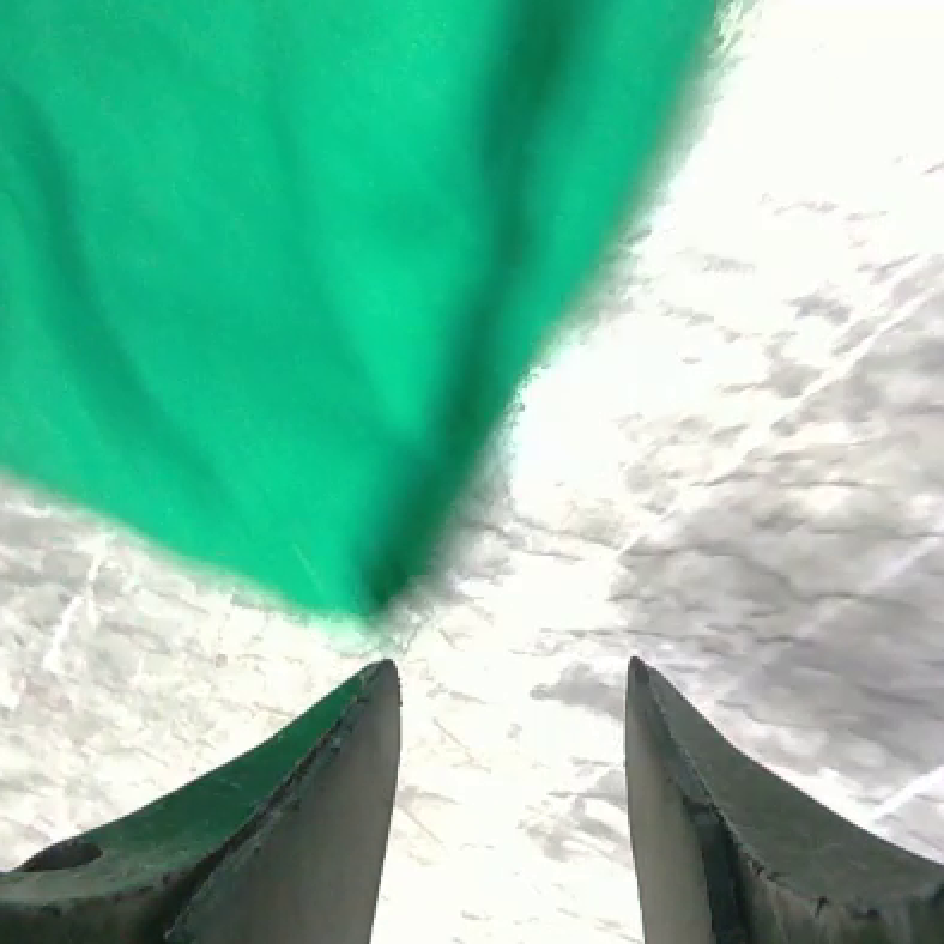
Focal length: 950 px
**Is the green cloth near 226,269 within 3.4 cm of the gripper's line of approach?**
No.

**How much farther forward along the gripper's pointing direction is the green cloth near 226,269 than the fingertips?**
Close to 77 mm.

